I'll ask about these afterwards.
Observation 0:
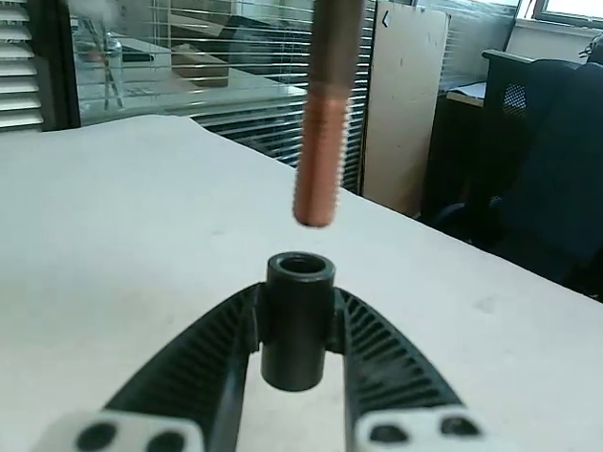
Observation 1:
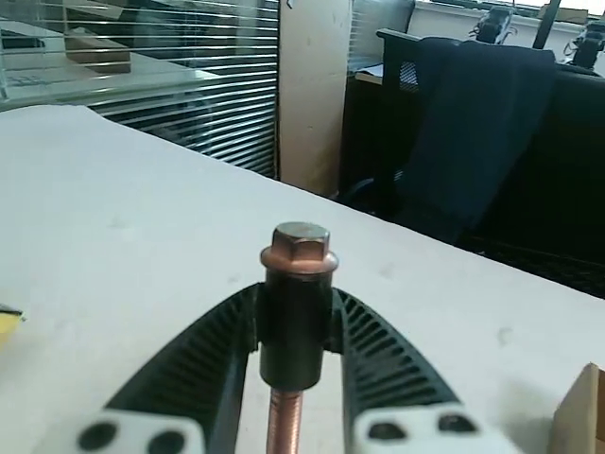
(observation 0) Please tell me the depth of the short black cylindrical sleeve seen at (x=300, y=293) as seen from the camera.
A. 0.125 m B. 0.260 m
A. 0.125 m
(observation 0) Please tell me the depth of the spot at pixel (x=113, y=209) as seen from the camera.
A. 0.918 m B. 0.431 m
B. 0.431 m
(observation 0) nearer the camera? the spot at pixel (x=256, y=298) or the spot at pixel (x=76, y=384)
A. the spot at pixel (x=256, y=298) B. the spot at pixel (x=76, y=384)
A. the spot at pixel (x=256, y=298)
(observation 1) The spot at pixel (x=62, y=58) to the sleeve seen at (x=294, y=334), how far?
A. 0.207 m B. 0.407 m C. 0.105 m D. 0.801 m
D. 0.801 m
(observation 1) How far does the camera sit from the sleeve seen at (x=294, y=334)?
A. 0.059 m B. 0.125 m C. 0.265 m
B. 0.125 m
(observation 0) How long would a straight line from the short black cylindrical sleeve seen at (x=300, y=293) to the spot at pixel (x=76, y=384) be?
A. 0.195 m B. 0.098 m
A. 0.195 m
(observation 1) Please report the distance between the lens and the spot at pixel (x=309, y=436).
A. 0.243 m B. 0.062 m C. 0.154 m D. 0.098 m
A. 0.243 m
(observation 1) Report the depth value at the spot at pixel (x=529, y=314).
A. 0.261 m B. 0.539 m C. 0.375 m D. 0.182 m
C. 0.375 m
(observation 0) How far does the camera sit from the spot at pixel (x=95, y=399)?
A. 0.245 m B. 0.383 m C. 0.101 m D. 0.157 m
A. 0.245 m
